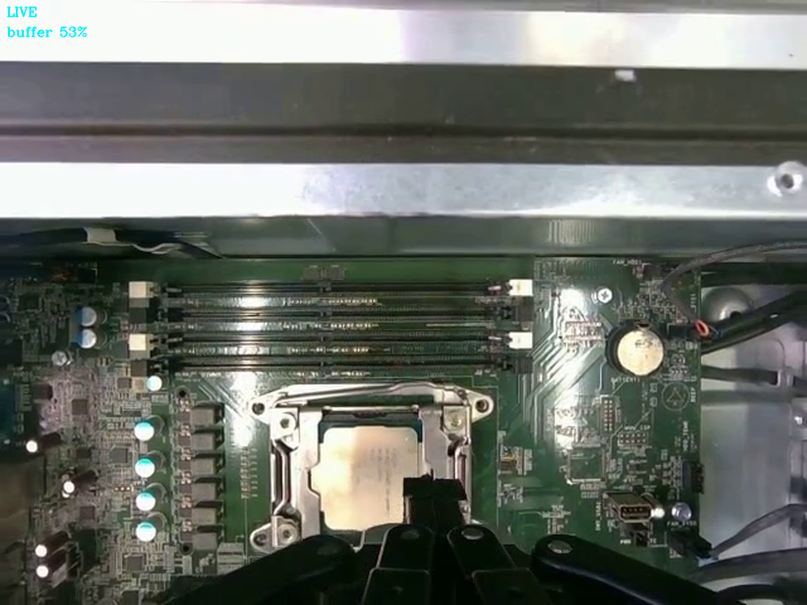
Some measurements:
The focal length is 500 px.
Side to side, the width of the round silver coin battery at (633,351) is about 23 mm.
